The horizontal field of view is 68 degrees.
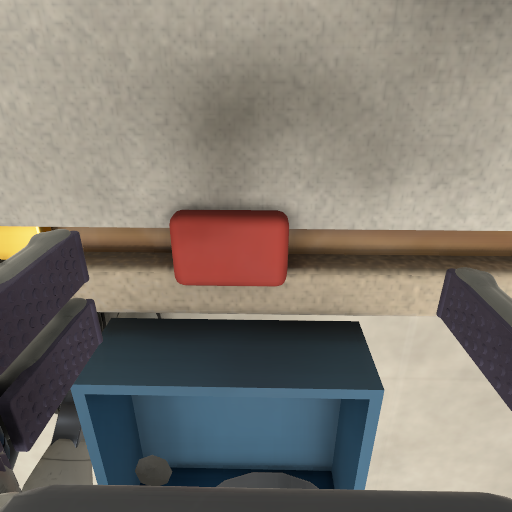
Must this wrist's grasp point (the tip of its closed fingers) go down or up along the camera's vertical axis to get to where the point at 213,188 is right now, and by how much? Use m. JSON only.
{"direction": "up", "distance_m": 0.045}

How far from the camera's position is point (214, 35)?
15.9cm

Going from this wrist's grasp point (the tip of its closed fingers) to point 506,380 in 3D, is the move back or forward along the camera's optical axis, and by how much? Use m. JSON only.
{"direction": "back", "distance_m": 0.035}

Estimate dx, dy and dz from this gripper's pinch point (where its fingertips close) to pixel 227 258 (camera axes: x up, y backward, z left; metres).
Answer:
(0.010, -0.059, 0.017)

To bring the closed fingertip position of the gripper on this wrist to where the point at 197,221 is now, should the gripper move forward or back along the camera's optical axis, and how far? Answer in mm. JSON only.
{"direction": "forward", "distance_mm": 52}

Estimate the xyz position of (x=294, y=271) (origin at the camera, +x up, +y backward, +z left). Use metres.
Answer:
(-0.008, -0.200, -0.020)

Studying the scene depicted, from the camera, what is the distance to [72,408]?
0.667 m

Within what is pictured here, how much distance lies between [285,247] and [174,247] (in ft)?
0.182

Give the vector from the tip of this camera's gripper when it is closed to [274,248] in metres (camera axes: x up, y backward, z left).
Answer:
(0.015, -0.056, -0.006)

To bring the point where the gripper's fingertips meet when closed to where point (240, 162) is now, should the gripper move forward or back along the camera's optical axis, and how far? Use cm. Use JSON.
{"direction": "forward", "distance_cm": 5.0}

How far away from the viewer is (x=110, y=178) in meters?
0.187

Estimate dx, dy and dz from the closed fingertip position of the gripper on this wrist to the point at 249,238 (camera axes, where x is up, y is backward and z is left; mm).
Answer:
(20, -54, 6)

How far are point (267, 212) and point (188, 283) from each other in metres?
0.055

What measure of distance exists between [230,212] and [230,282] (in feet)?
0.119

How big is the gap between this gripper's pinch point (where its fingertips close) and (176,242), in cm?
7.3

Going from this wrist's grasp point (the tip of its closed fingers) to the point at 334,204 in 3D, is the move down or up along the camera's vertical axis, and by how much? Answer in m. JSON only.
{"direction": "up", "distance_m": 0.037}

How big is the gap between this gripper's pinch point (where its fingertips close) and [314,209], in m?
0.074

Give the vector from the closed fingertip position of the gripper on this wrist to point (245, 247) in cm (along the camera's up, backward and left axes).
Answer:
(1.6, -5.6, 0.8)

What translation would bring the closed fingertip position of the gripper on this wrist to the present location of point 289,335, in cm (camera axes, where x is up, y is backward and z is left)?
(-3.4, -8.4, -1.6)

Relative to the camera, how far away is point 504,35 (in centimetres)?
15.7
